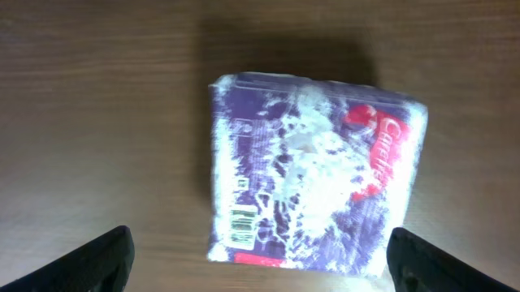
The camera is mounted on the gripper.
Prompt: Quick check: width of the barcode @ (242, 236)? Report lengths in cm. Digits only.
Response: 1.5

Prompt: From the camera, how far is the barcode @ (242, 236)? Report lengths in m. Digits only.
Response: 0.163

